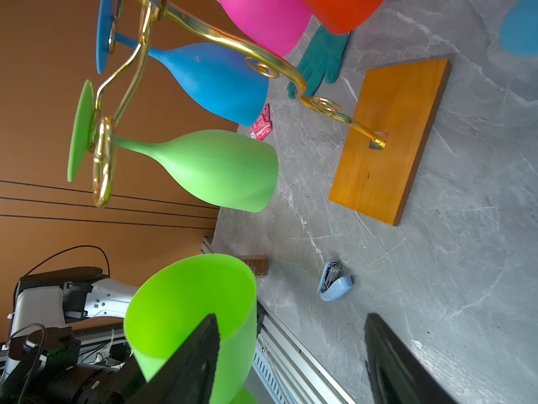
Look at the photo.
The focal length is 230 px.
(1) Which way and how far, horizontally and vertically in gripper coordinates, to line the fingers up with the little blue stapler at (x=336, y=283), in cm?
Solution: Right 7.3 centimeters, then down 18.5 centimeters
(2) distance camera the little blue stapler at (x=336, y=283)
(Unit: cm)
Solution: About 35.2 centimeters
